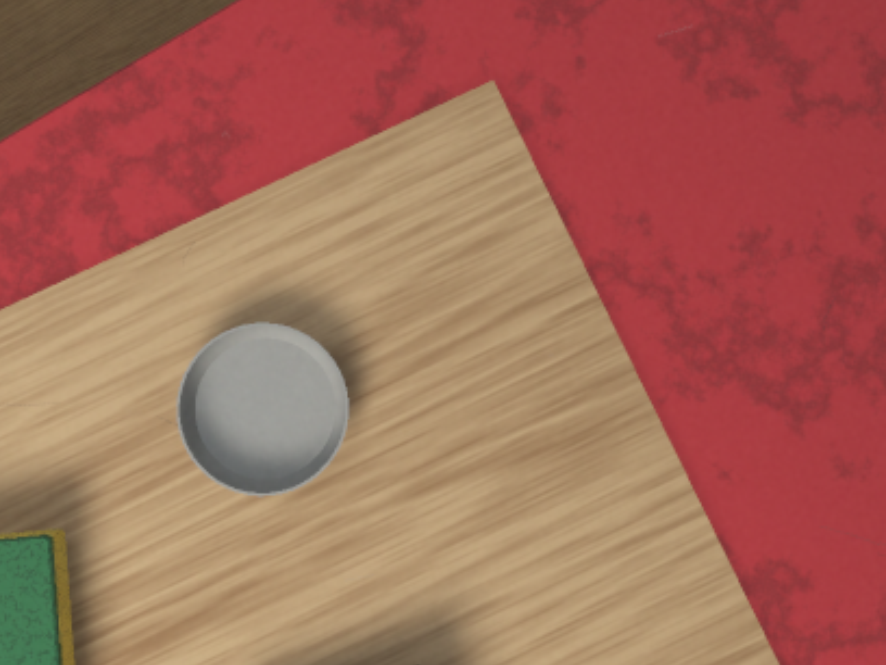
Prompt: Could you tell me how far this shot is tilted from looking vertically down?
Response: 6 degrees

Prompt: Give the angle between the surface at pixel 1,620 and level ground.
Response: 0 degrees

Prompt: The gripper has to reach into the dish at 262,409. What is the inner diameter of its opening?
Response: 8 centimeters

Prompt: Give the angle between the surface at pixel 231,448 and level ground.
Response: 0 degrees

